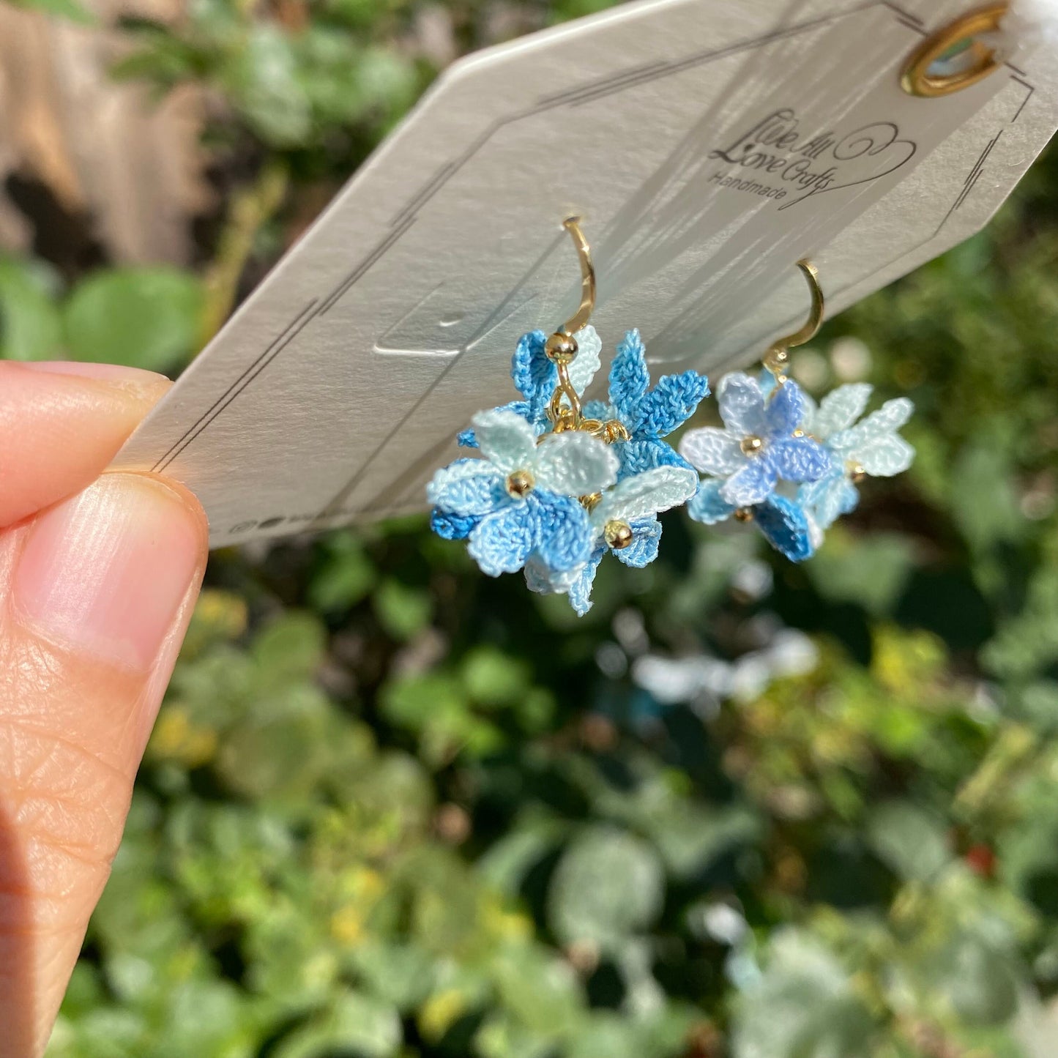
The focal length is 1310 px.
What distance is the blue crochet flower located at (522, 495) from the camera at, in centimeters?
It's 9.9 centimeters away.
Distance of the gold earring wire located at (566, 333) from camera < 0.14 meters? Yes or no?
Yes
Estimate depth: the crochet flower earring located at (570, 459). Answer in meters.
Close to 0.097 meters.
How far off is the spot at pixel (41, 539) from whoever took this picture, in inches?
Roughly 4.5 inches from the viewpoint.
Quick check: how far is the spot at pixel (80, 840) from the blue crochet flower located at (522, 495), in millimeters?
I'd say 54 millimeters.
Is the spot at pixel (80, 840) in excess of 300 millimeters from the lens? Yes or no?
No
